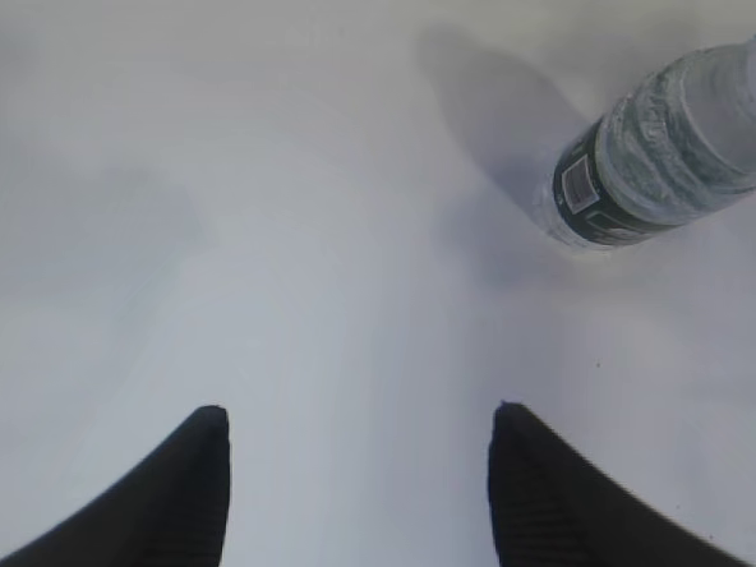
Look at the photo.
do i go right to grab the bottle? Answer yes or no.
yes

In image space from the wrist cam, does the gripper go up or down toward the bottle?
up

What is the remaining forward travel for the fingers to reach the bottle?
about 130 mm

